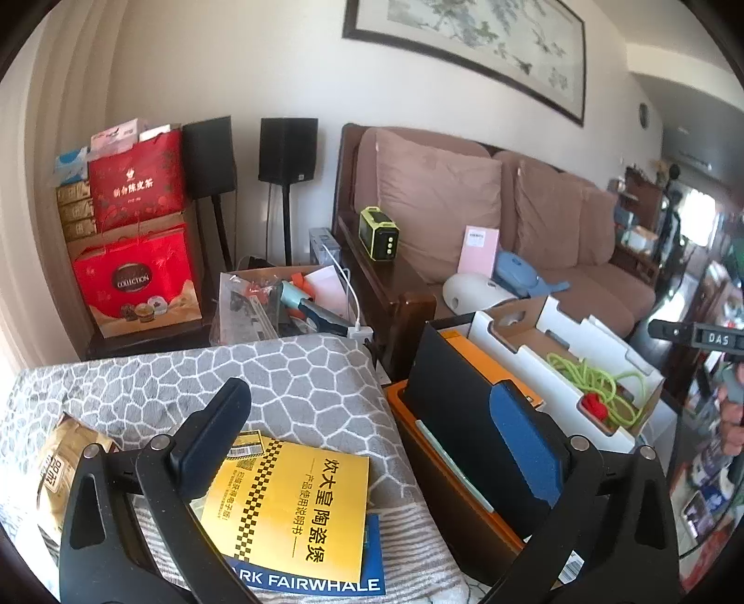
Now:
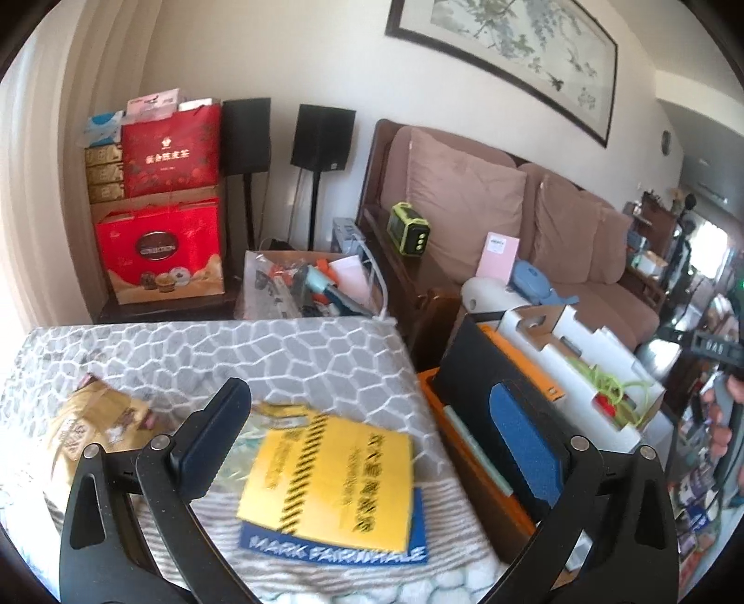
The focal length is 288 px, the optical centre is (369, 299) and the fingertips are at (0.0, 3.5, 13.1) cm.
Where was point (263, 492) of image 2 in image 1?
[218, 521]
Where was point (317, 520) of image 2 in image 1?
[269, 549]
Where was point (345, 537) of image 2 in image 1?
[297, 567]
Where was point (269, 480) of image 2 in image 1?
[224, 509]
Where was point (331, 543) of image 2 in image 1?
[285, 572]
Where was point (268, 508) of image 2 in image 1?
[223, 536]
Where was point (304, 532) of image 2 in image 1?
[257, 560]
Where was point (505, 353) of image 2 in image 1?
[470, 362]
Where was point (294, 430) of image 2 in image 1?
[248, 459]
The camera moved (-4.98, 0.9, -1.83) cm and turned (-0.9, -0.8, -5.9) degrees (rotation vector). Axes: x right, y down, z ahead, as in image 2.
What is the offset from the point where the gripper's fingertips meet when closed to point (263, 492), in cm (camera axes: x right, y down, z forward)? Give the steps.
In image 1: (218, 521)
Lens distortion: too large to triangulate
Depth ≈ 16.8 cm
Right of the camera ≈ -7.9 cm
Down from the camera ≈ 14.4 cm
From the fingertips = (right, down, depth) - fingertips = (-7.9, 14.4, 16.8) - (0.0, 3.5, 13.1) = (-7.9, 10.9, 3.7) cm
Would the fingertips close on that exact spot? no
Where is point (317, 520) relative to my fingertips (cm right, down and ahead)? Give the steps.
In image 1: (269, 549)
Lens distortion: too large to triangulate
Depth ≈ 15.9 cm
Right of the camera ≈ -3.7 cm
Down from the camera ≈ 15.9 cm
From the fingertips = (right, down, depth) - fingertips = (-3.7, 15.9, 15.9) - (0.0, 3.5, 13.1) = (-3.7, 12.4, 2.8) cm
Would the fingertips close on that exact spot? no
